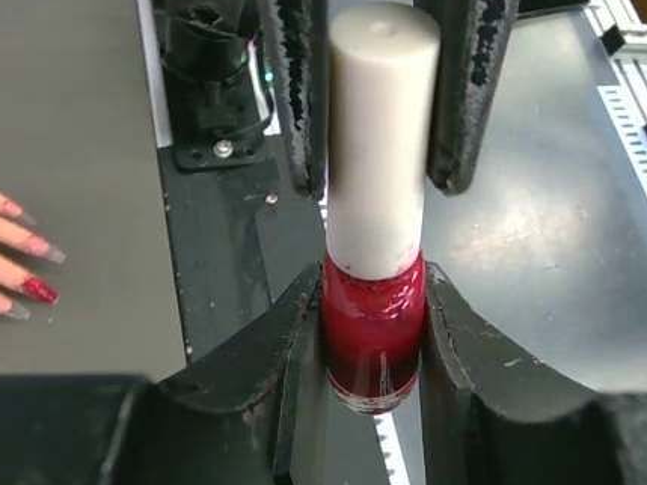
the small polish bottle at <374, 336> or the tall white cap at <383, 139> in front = the tall white cap
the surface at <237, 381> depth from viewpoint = 8 centimetres
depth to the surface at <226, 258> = 42 centimetres
